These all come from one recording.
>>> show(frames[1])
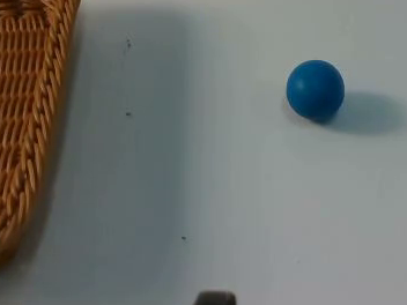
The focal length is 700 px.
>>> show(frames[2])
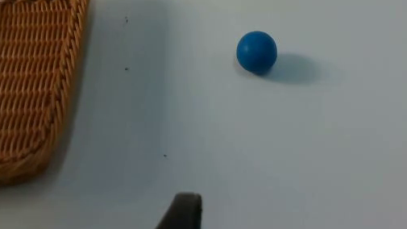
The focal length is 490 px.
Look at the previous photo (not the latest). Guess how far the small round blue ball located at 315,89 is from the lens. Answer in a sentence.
I'd estimate 49.2 cm.
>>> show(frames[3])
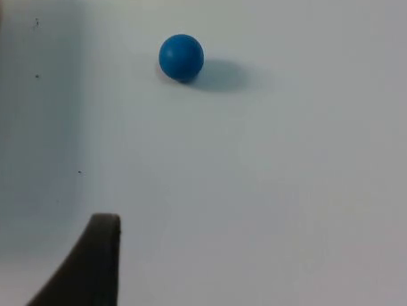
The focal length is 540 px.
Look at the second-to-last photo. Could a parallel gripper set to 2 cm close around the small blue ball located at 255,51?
no
